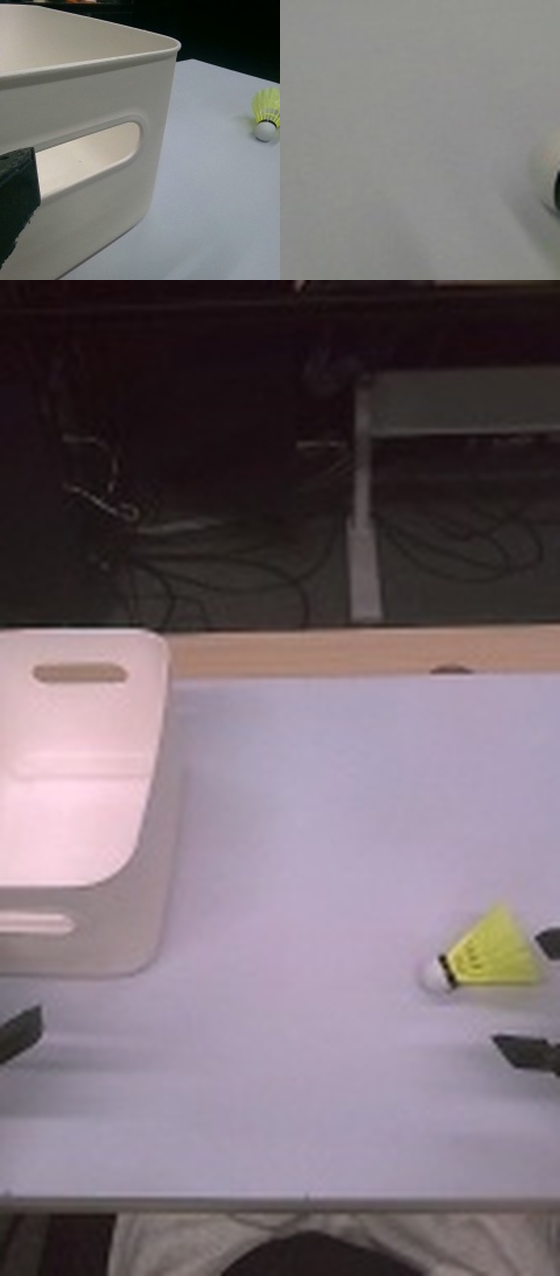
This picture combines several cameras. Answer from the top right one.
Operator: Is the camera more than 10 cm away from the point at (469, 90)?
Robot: Yes.
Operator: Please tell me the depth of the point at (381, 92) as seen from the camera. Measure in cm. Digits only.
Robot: 21.9
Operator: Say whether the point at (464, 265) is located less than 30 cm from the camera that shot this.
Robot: Yes.
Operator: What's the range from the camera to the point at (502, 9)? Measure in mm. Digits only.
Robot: 241
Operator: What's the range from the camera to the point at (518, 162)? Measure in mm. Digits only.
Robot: 193
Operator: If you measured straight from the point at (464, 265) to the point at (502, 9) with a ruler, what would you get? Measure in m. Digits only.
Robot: 0.115
